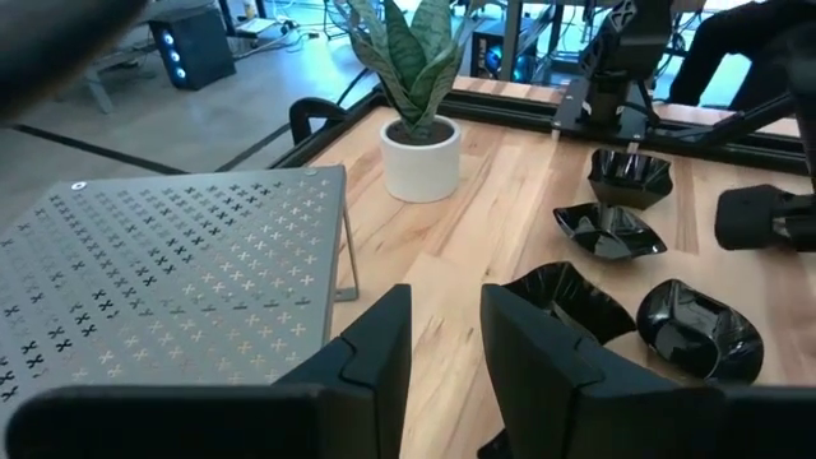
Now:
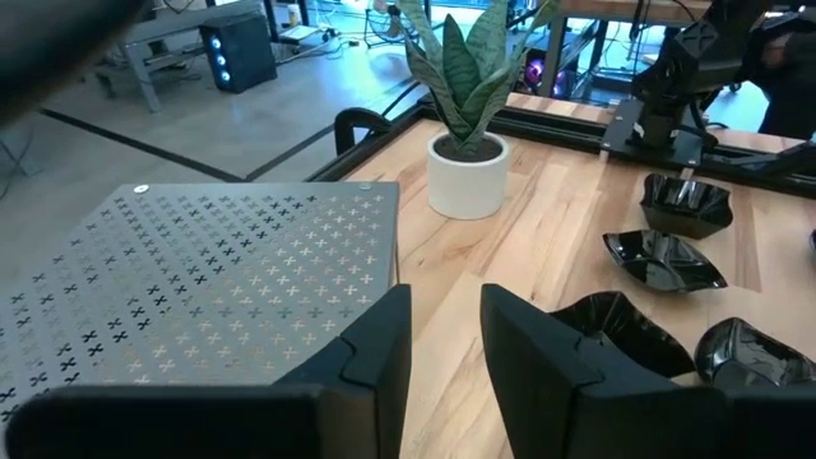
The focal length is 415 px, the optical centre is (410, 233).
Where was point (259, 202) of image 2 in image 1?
[204, 192]
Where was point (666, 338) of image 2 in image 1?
[610, 302]
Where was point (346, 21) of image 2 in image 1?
[304, 12]
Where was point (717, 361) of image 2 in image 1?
[656, 320]
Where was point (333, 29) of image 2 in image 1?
[291, 22]
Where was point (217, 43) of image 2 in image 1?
[169, 39]
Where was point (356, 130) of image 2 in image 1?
[312, 120]
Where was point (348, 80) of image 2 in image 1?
[310, 73]
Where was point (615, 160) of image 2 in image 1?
[566, 138]
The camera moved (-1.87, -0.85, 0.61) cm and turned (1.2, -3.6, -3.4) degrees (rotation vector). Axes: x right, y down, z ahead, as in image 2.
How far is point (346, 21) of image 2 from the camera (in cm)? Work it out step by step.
In image 1: (304, 12)
Lens distortion: small
Without the rotation = (304, 12) rotated by (-1.2, 3.6, 3.4) degrees = (345, 21)
Shift in x = 345 − 346 = -1 px, too small to triangulate
Depth by eye ≈ 479.9 cm
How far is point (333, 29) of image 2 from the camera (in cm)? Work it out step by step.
In image 1: (291, 22)
Lens distortion: small
Without the rotation = (291, 22) rotated by (-1.2, 3.6, 3.4) degrees = (332, 30)
Shift in x = 332 − 333 = -1 px, too small to triangulate
Depth by eye ≈ 459.0 cm
